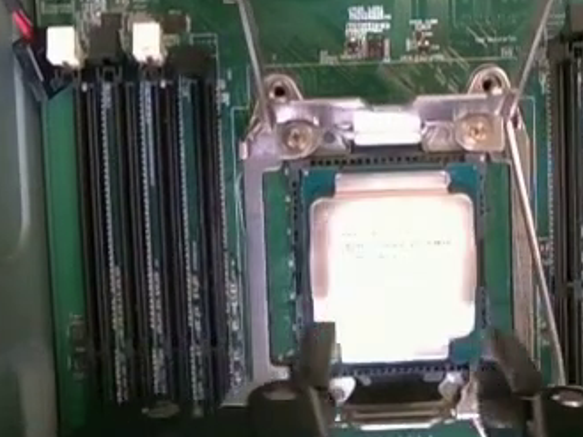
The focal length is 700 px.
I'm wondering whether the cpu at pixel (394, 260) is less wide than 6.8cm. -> Yes
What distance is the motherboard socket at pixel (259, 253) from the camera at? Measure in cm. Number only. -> 18.7
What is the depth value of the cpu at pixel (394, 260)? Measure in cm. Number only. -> 18.1
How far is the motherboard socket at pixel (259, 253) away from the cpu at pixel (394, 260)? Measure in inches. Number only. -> 1.4
